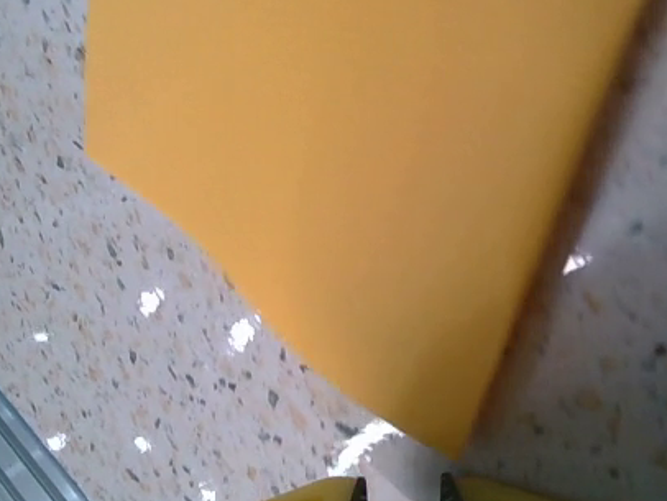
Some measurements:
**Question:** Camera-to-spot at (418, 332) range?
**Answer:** 8.6 centimetres.

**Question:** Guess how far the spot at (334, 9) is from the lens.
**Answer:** 8.2 centimetres.

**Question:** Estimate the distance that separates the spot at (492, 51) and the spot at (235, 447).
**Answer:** 9.2 centimetres.

